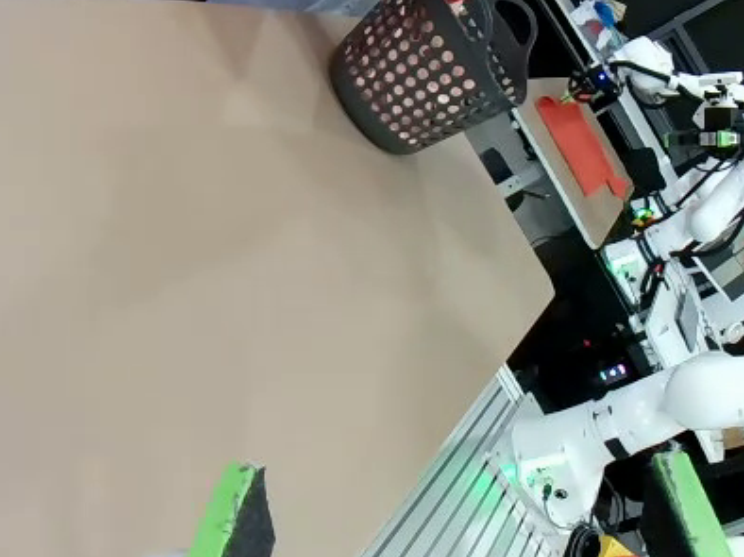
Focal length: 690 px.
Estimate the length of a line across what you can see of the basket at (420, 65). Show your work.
Physical size ≈ 22.0 cm
Opposite edges: (373, 9), (495, 116)
Apparent size = √((495 - 373)² + (116 - 9)²) = 162 px
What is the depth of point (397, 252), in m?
0.860
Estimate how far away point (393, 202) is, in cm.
90.3
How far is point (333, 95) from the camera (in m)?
0.895
